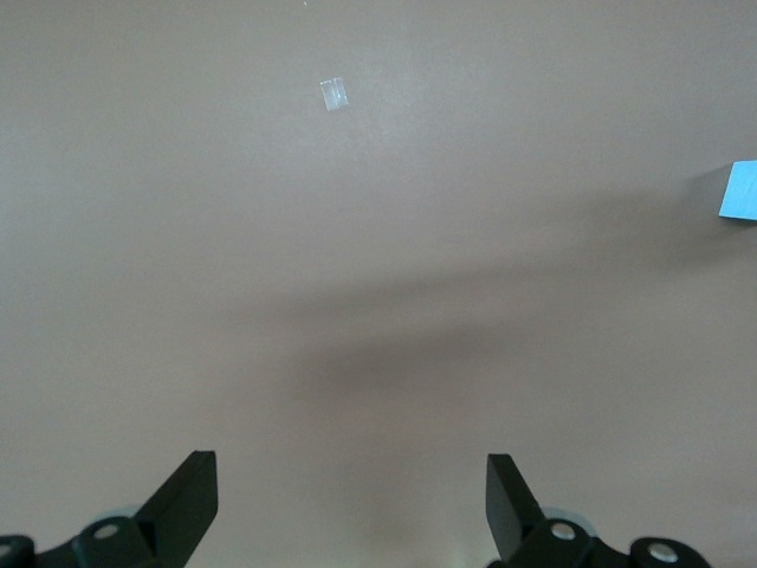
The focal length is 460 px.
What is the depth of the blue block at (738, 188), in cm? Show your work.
True size ≈ 6.1 cm
Edge pixels: (738, 162), (738, 218)
Size in pixels = 218 - 162 = 56 px
Depth = focal length * true size / size in pixels = 460 * 6.1 / 56 = 50.1 cm
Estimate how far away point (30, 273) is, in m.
0.538
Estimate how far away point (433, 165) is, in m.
0.505
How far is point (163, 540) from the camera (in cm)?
11.5
